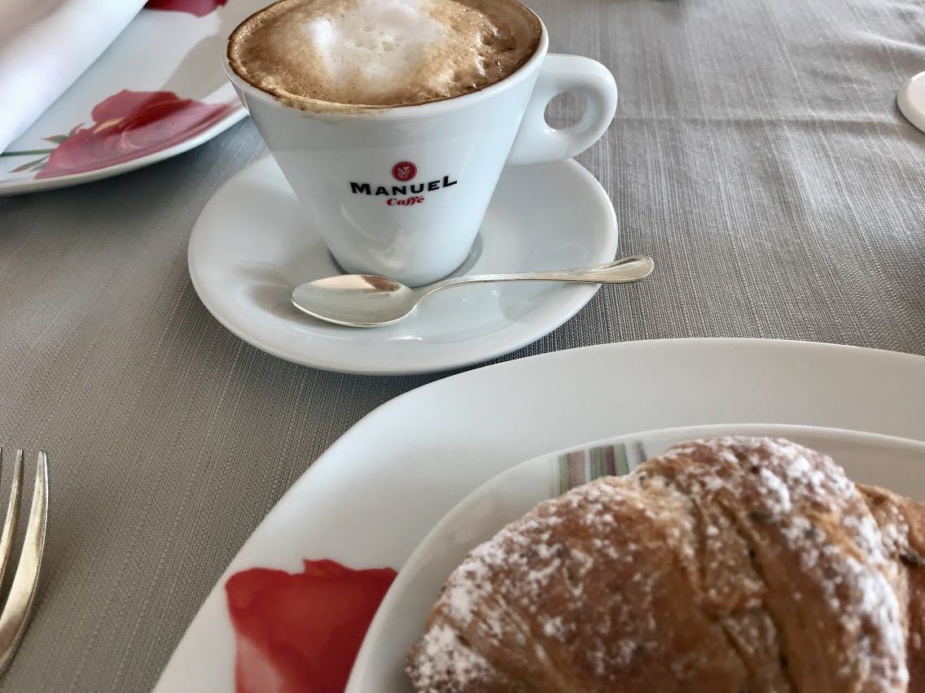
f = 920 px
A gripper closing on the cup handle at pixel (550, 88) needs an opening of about 0.029 metres.
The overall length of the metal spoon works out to 0.118 metres.
